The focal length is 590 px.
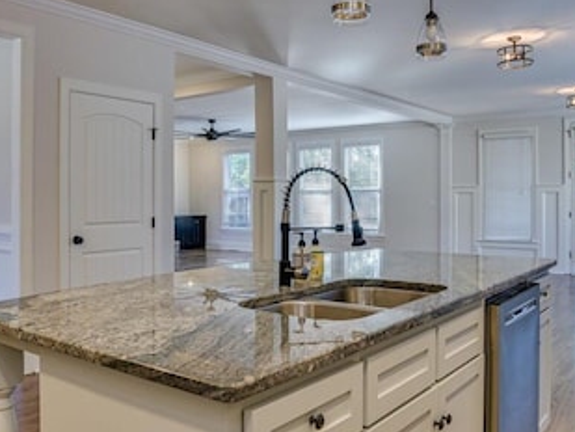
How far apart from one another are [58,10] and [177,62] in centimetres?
177

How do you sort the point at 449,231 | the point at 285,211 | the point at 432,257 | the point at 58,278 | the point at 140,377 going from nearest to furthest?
the point at 140,377, the point at 285,211, the point at 432,257, the point at 58,278, the point at 449,231

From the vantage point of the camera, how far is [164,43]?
4.56 m

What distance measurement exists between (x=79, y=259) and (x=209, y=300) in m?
2.51

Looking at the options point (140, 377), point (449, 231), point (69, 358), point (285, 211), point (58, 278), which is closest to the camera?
point (140, 377)

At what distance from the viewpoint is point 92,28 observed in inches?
160

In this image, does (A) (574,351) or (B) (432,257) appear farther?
(A) (574,351)

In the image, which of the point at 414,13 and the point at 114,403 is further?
the point at 414,13

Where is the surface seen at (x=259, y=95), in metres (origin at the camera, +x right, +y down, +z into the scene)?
(-0.27, -1.16, 5.64)

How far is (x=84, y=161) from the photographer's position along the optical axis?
160 inches

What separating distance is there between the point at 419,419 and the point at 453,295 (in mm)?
445

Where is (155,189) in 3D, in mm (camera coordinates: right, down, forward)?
(-1036, -212, 4567)

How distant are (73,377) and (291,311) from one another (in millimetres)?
861

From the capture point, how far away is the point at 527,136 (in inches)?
363

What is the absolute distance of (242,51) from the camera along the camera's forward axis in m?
5.02

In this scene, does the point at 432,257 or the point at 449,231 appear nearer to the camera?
the point at 432,257

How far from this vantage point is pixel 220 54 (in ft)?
16.3

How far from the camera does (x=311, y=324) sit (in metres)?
1.51

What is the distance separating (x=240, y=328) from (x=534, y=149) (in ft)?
28.7

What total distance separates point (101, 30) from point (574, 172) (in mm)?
7433

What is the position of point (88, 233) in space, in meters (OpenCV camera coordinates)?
(-1.40, 0.12, 4.09)

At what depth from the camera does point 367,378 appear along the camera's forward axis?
1.43m

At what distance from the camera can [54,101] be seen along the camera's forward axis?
3863mm
